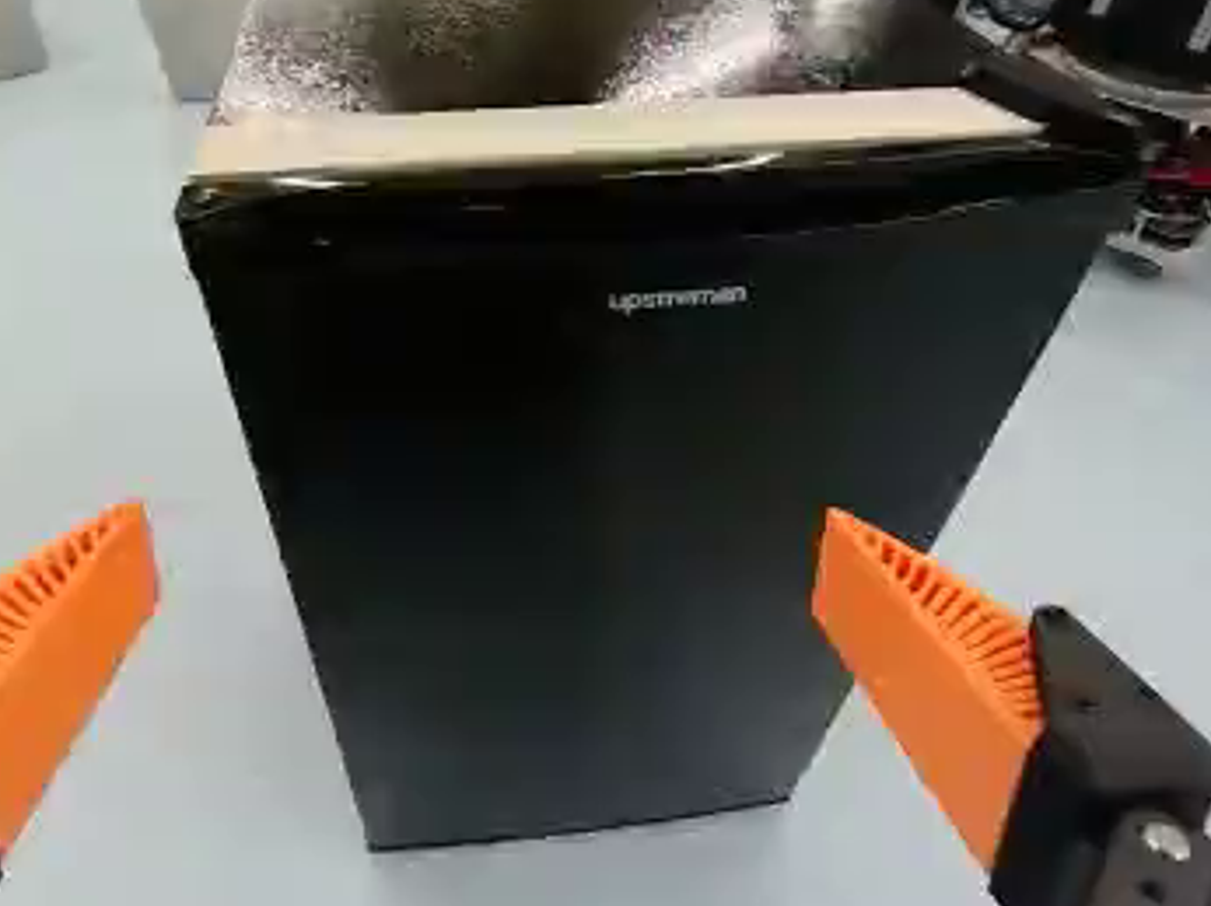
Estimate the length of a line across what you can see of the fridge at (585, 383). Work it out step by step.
Actual size ≈ 46.7 cm
Opposite edges: (231, 401), (1038, 361)
Apparent size = √((1038 − 231)² + (401 − 361)²) = 808 px
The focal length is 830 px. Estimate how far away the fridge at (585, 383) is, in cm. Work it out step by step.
Depth = focal length × actual size ÷ apparent size = 830 × 46.7 ÷ 808 = 48.0 cm
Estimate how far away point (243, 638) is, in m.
1.08
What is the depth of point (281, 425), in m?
0.47
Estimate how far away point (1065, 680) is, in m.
0.12
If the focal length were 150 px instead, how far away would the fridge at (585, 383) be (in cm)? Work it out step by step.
Depth = focal length × actual size ÷ apparent size = 150 × 46.7 ÷ 808 = 8.7 cm
